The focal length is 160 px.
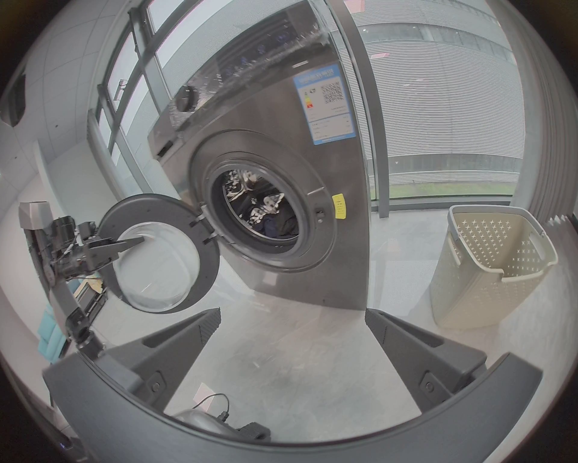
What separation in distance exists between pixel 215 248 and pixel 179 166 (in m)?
0.294

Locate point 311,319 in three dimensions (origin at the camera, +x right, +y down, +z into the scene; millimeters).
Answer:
(90, 366, 589)

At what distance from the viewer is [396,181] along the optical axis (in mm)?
839

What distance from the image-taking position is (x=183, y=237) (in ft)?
1.473

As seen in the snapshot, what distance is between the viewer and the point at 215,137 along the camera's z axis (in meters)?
0.284

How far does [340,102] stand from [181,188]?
0.508 meters

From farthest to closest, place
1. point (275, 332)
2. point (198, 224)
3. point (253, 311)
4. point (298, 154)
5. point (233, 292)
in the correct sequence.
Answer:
point (233, 292) > point (253, 311) > point (275, 332) > point (198, 224) > point (298, 154)

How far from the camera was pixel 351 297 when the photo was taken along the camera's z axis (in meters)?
0.487

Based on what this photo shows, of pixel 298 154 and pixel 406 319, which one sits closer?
pixel 298 154

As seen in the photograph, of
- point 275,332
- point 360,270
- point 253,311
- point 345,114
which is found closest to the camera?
point 345,114

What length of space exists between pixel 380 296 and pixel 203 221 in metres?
0.731

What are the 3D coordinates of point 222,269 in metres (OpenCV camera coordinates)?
(-0.471, 0.272, 1.044)

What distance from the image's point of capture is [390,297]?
53.5 cm

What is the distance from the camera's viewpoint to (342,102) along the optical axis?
17.3 cm

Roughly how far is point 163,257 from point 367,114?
1061 millimetres

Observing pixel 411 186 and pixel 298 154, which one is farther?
pixel 411 186

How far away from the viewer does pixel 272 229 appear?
1.971 feet

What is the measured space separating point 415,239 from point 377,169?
1.405ft

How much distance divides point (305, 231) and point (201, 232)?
34.7 cm

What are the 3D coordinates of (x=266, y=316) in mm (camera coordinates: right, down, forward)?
(-106, 392, 662)

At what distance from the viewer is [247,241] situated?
54.5 centimetres

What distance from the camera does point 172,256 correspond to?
0.444 metres

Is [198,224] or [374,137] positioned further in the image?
[374,137]
